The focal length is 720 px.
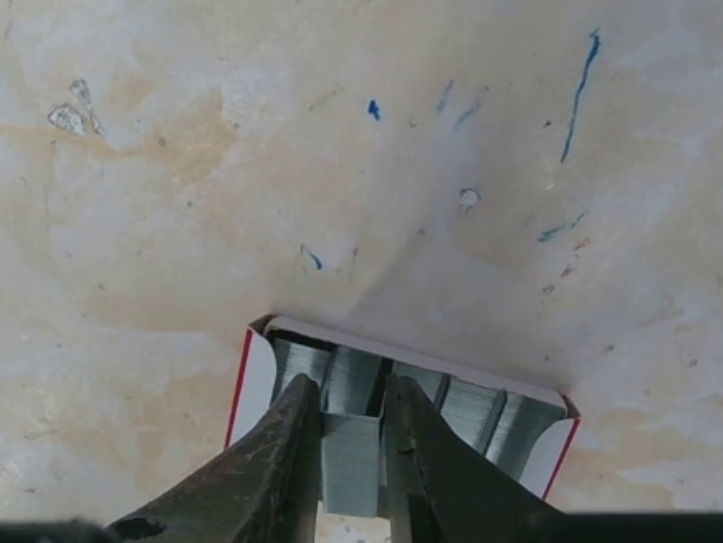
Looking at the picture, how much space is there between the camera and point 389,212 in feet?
0.486

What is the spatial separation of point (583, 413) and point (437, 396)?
33mm

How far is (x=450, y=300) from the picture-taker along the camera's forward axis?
0.503 ft

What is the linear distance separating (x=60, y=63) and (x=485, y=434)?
0.119m

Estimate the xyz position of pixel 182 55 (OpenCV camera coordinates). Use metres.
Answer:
(-0.035, -0.042, 0.142)

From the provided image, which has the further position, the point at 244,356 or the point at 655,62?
the point at 244,356

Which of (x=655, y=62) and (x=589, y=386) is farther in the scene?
(x=589, y=386)

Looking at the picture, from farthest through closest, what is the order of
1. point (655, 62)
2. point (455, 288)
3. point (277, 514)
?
point (455, 288) > point (655, 62) > point (277, 514)

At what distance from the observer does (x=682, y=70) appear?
0.131 meters

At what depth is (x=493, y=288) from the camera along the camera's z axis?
15.1cm

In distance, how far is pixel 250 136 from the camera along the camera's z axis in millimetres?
146

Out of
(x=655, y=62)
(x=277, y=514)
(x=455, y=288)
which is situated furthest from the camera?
(x=455, y=288)

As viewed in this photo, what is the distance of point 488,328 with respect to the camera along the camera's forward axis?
155 mm

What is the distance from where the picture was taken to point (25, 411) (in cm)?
17.9

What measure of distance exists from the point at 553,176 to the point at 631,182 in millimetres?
15

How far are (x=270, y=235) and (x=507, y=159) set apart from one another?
5.2 centimetres

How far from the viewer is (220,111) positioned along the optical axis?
14.5 centimetres

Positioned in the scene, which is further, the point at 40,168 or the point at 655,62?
the point at 40,168

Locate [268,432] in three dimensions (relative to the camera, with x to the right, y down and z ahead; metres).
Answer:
(-0.014, 0.024, 0.106)

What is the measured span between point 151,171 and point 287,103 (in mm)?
33

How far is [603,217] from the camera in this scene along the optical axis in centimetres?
14.3

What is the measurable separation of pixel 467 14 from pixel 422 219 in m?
0.040

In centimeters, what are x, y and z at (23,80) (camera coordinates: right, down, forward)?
(-6.9, -3.9, 14.7)
